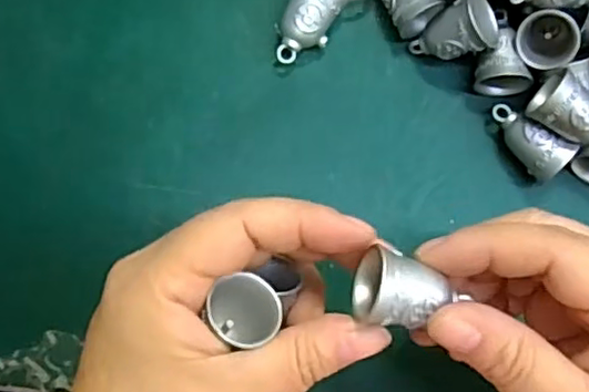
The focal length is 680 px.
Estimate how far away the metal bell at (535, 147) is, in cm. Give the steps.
Opposite edges: (491, 108), (575, 156)
Physical size ~ 4.2 cm
Size in pixels = sqrt((575 - 491)**2 + (156 - 108)**2) = 97 px
Distance = focal length * physical size / size in pixels = 680 * 4.2 / 97 = 29.4 cm
